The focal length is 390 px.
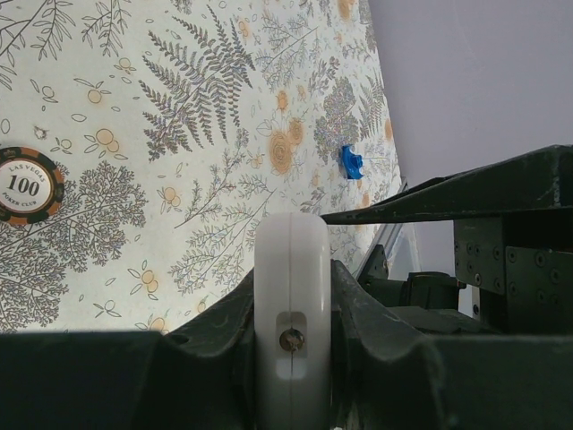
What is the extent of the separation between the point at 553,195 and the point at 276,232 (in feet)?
0.336

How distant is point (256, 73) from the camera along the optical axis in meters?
0.373

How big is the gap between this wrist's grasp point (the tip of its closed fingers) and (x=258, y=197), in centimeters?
23.2

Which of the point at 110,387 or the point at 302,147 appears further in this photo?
the point at 302,147

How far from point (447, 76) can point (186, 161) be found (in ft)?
1.771

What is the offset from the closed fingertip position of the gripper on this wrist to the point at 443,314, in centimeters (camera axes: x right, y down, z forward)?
(7.8, 3.3, 5.2)

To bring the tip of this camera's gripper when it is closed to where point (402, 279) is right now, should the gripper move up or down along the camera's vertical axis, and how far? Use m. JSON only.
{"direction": "down", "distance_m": 0.109}

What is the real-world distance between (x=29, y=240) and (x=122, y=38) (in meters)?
0.139

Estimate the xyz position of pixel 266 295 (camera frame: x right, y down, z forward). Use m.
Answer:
(-0.004, 0.016, 0.079)

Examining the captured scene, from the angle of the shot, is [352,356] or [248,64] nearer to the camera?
[352,356]

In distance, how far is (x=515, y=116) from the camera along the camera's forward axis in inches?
25.04

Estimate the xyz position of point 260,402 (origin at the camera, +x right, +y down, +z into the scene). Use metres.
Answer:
(-0.005, 0.039, 0.079)

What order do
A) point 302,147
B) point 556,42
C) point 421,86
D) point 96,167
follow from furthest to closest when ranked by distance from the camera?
point 421,86 → point 556,42 → point 302,147 → point 96,167

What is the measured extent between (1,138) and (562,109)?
727 millimetres

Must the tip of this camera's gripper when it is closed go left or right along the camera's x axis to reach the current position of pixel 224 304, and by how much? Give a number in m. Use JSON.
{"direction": "left", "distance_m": 0.023}

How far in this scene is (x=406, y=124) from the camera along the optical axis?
2.397ft

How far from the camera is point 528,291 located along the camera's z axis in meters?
0.154

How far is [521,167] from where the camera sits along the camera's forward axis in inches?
5.33

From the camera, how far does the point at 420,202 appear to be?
17.4 centimetres

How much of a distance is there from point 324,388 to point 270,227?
35 millimetres

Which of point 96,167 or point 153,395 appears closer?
point 153,395

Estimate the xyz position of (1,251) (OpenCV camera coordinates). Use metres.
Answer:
(-0.142, 0.018, 0.198)

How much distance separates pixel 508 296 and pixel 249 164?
25.2 cm

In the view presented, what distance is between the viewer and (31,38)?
211 mm

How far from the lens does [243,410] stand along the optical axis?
0.251 ft

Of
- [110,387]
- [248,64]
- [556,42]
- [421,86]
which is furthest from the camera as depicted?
[421,86]

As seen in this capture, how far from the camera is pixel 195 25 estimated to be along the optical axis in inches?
12.16
